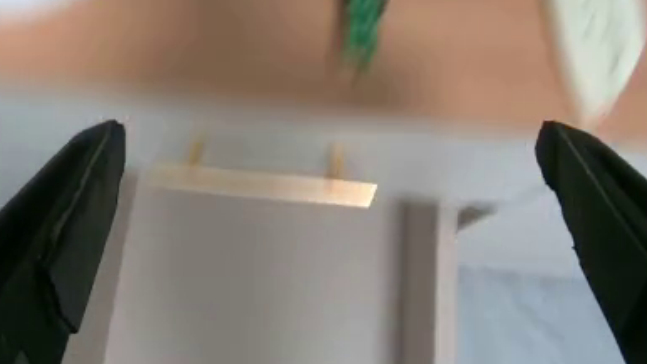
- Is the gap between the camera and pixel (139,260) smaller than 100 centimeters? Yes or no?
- Yes.
